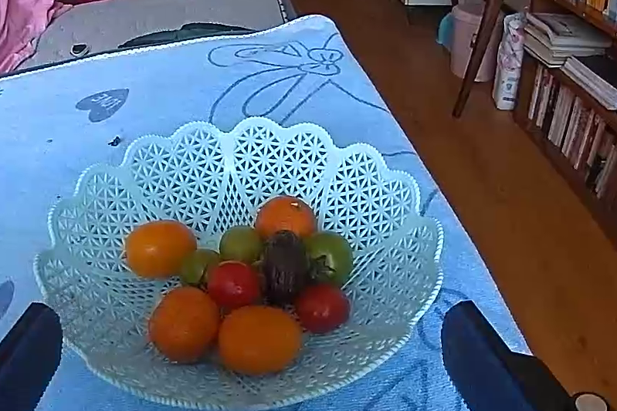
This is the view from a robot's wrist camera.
**Planning a pinch grasp on the orange tomato at (259, 339): how wide is it? Answer in meters.**
0.041 meters.

**Could you estimate how far the red tomato at (323, 304) is from the camera? Answer in meters.**
0.240 meters.

